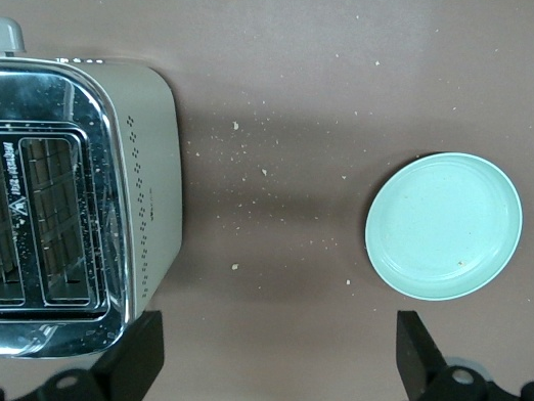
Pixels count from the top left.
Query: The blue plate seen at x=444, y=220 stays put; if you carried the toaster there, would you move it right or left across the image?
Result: Right.
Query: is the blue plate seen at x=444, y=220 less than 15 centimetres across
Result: No.
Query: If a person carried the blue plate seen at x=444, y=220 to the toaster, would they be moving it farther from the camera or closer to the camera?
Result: Closer.
